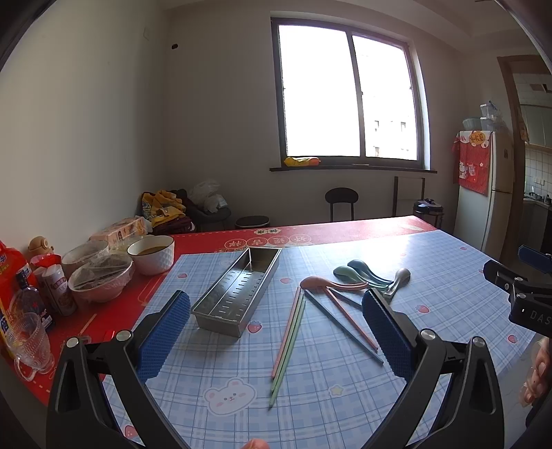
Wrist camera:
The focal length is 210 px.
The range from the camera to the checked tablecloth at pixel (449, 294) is 33.3 centimetres.
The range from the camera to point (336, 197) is 147.9 centimetres.
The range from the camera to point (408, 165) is 162.3 centimetres.
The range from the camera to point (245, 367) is 25.5 centimetres.
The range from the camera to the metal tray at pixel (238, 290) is 44.5 centimetres.
